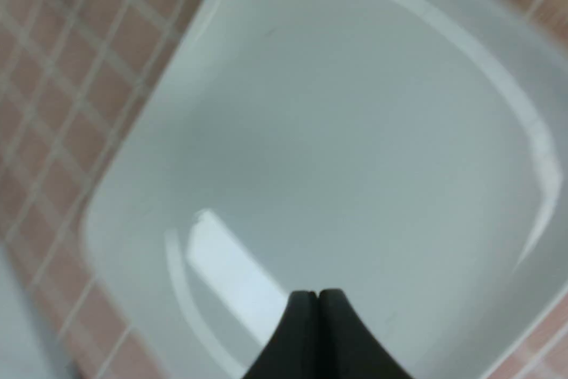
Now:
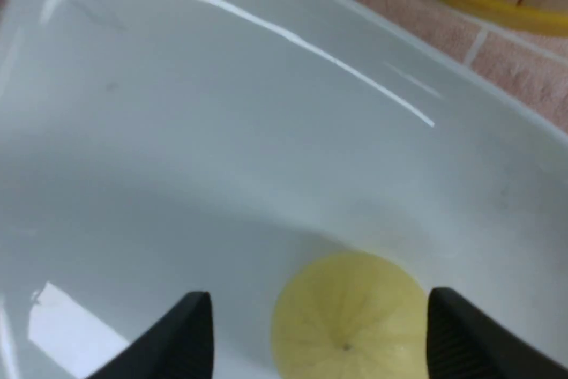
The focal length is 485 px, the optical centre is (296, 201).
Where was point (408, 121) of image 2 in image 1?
[477, 56]
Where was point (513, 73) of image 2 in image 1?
out of view
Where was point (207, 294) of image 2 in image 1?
on the gripper
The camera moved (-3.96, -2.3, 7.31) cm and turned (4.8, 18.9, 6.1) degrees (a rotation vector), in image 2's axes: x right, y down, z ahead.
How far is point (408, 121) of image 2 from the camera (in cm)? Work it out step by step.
Match in image 1: (477, 56)
Lens distortion: small
Corrected for the turn = (477, 56) rotated by (-4.8, -18.9, -6.1) degrees = (295, 98)
Disparity in x = 295 - 408 = -113 px
Pixels from centre = 295 - 296 = -1 px
Depth = (focal length * move right - pixels from centre * move ahead) / disparity = (485 * (-3.96) - (-1) * 7.31) / (-113) = (-1920.6 - (-7.31)) / (-113) = -1913.29 / (-113) = 16.9 cm
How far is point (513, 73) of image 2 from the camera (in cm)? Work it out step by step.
Match in image 1: out of view, so can't triangulate
Estimated depth ≈ 16.4 cm
